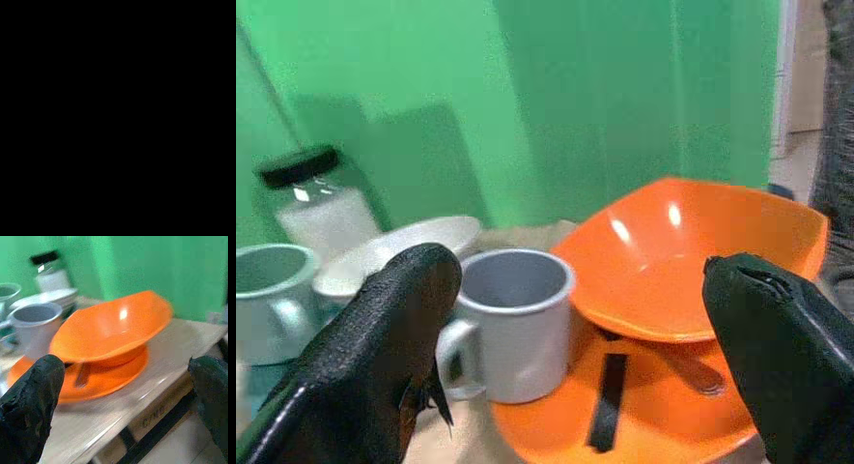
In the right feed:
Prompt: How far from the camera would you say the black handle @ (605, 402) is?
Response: approximately 25.6 centimetres

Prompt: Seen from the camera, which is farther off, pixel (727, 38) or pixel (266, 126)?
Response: pixel (266, 126)

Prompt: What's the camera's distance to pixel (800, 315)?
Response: approximately 6.8 centimetres

